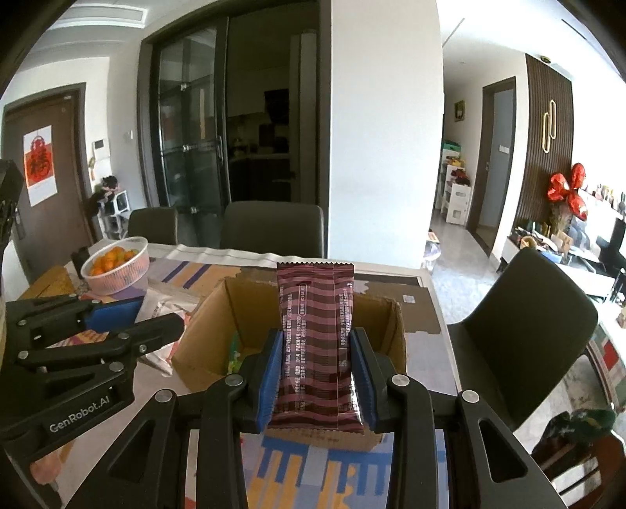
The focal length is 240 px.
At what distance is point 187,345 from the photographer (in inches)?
9.13

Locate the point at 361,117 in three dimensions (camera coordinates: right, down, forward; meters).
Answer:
(0.232, -0.790, 1.061)

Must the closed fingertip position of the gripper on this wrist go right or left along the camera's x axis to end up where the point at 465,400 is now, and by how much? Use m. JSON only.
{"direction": "right", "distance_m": 0.047}

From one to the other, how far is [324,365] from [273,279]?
0.489 m

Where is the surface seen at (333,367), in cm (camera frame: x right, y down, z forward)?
(0.8, 4.6, 10.8)

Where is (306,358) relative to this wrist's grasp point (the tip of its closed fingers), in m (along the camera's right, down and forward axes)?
(-0.006, 0.006, -0.019)

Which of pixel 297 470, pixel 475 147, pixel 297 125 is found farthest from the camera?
pixel 475 147

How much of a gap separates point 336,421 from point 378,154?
1.292 meters

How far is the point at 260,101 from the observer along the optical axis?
2.675 m

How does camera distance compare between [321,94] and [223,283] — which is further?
[321,94]

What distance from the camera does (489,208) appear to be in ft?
8.799

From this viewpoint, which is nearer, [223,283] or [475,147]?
[223,283]

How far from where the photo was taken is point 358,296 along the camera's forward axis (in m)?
0.284

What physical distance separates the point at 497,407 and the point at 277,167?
342.7 cm

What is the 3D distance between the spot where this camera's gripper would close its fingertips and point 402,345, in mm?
132

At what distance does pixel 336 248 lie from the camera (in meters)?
1.480

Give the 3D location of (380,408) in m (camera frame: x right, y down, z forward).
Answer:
(0.020, 0.043, 0.064)

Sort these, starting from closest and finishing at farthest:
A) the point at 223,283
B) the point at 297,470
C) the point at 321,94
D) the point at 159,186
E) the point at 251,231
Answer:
the point at 297,470 < the point at 223,283 < the point at 251,231 < the point at 321,94 < the point at 159,186

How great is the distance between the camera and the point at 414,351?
1.272 ft

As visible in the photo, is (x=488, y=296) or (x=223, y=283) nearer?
(x=223, y=283)

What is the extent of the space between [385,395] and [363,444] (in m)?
0.214

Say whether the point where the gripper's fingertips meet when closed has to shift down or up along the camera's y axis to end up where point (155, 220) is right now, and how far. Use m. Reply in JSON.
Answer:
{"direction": "up", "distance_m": 0.237}

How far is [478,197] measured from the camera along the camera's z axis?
2711 mm

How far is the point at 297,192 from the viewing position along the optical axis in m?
1.617

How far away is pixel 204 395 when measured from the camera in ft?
0.210

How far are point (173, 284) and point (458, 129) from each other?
4319 mm

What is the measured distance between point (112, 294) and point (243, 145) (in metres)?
3.443
